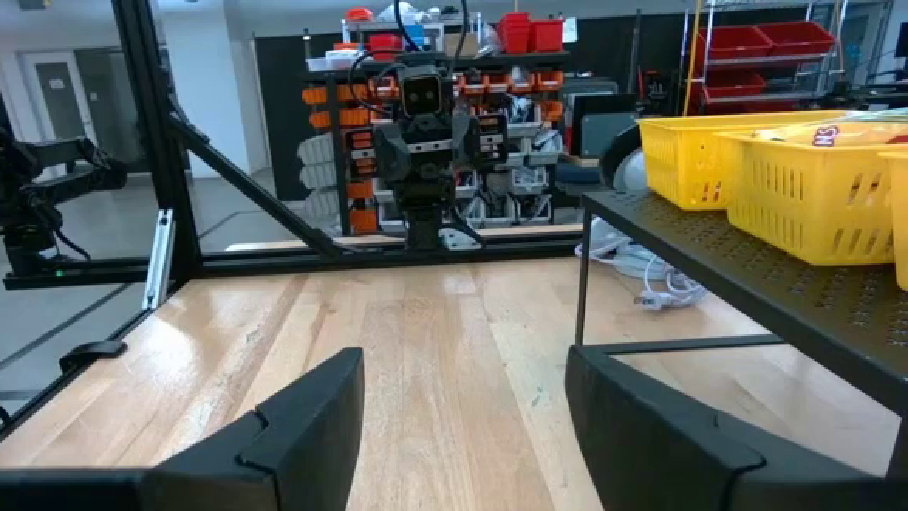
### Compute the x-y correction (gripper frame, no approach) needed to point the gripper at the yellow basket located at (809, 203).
6.8 inches right, then 0.4 inches up

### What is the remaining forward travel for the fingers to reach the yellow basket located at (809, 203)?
approx. 5.1 inches

